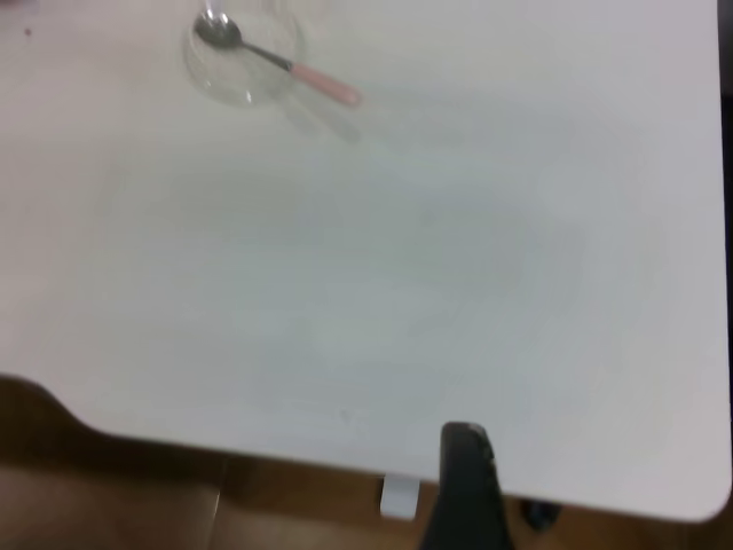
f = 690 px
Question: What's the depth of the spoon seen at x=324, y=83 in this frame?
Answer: 50 centimeters.

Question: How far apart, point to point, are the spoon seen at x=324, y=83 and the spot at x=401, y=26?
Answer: 7 centimeters.

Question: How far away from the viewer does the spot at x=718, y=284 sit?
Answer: 48 centimeters.

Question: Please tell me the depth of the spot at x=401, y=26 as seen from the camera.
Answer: 52 centimeters.

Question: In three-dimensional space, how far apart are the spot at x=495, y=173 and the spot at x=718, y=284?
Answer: 17 centimeters.

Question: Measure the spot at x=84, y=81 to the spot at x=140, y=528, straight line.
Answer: 73 centimeters.

